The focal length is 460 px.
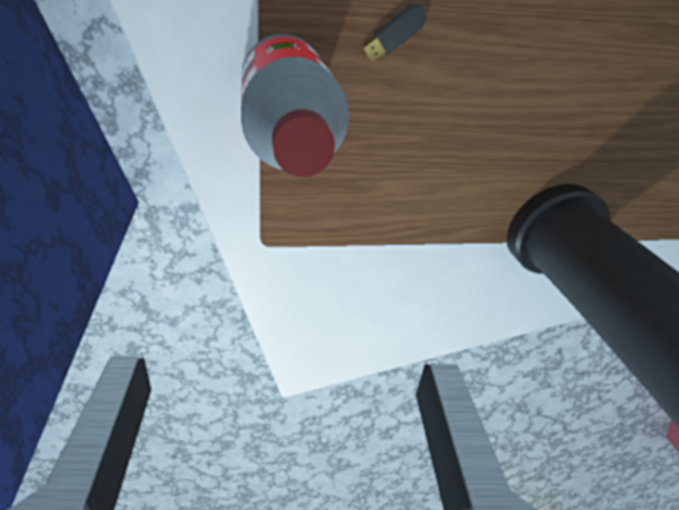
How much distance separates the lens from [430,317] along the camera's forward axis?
1.656 feet

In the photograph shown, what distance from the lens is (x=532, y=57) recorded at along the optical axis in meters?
0.368

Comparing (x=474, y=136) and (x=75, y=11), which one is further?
(x=75, y=11)

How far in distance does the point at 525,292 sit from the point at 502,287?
1.11 inches

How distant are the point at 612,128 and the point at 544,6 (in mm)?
130

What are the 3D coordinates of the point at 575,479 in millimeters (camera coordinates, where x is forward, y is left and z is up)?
(2255, -1096, -1049)

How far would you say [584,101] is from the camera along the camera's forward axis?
1.301 ft

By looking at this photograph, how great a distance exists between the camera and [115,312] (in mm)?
1299

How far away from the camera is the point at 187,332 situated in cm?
138.4

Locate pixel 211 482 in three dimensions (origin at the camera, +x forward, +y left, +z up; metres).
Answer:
(1.819, 0.515, -0.909)

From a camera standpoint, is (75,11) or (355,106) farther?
(75,11)

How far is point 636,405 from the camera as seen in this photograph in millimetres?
1990

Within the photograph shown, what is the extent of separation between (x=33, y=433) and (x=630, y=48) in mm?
751

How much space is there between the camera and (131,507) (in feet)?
5.994

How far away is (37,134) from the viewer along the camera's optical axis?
751 millimetres

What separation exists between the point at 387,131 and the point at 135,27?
200 mm

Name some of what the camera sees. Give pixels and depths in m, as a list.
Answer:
- USB stick (395, 31): 0.332 m
- bottle (293, 103): 0.228 m
